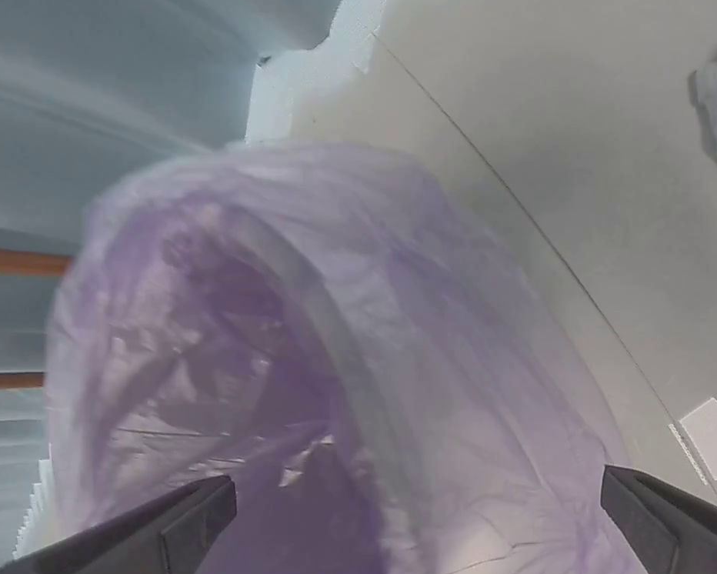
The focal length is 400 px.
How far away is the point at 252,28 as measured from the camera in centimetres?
41.7

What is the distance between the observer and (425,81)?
1.247 ft

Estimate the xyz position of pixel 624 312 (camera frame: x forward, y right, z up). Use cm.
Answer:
(25.3, 19.6, -1.9)

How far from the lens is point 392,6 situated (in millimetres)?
421

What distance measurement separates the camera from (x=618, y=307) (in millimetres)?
256

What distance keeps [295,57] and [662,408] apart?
0.574 metres

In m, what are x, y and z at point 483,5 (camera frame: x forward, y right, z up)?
(0.348, 0.121, 0.295)

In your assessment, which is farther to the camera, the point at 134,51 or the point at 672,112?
the point at 134,51

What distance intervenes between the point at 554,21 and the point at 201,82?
1.289 ft

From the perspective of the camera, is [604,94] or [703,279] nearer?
[703,279]

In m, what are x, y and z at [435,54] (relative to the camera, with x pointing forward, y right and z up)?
(0.377, 0.075, 0.246)

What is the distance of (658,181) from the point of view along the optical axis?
0.243 metres

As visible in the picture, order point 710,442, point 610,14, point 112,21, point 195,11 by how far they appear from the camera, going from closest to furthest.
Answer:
point 710,442, point 610,14, point 112,21, point 195,11

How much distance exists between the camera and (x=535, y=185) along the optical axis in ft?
0.996

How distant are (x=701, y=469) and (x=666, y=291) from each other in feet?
0.448

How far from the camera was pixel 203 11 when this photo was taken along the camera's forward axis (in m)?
0.397

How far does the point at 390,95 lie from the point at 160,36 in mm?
270

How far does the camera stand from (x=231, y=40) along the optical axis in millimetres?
453

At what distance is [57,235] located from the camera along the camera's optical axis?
17.91 inches

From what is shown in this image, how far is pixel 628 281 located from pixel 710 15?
0.826 ft

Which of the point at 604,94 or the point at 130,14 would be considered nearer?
the point at 604,94

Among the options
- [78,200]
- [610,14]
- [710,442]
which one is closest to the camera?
[710,442]

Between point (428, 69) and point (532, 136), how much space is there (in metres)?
0.144
